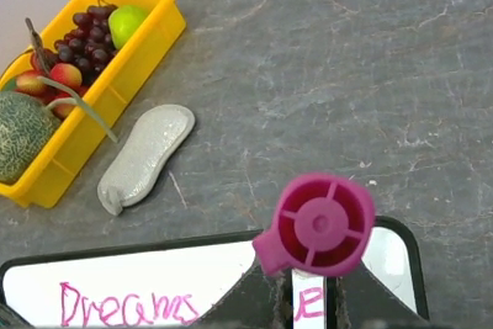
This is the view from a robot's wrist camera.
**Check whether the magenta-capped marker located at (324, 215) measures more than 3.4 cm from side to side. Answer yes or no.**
no

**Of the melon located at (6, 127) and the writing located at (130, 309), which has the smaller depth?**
the writing

